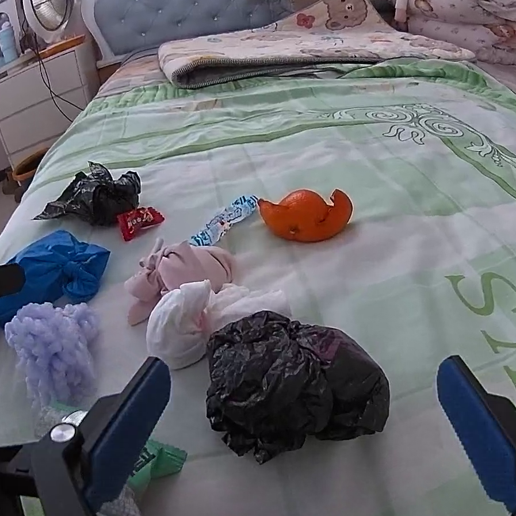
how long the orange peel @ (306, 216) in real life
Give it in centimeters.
It's 7.3 centimeters long.

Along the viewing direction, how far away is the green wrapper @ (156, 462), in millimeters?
It's roughly 136 millimeters from the lens.

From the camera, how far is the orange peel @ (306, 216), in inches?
Close to 10.6 inches.

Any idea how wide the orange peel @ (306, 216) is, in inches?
I'd put it at 1.7 inches.

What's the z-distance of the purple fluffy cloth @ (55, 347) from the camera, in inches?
Its depth is about 5.8 inches.

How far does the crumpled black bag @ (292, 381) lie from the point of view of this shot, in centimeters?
I'd estimate 13.3 centimeters.

